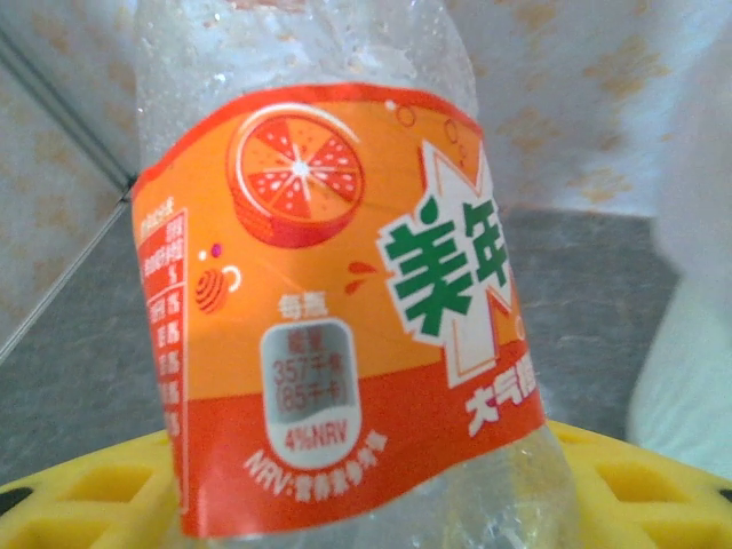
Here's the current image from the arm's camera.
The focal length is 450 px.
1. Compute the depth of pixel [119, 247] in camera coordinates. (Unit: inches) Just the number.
25
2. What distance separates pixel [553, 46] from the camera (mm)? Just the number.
359
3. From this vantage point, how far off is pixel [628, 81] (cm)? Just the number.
36
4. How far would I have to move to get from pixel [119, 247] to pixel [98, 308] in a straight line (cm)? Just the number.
10
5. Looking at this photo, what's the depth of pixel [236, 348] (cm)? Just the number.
6
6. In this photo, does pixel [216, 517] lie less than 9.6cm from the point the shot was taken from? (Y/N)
Y.
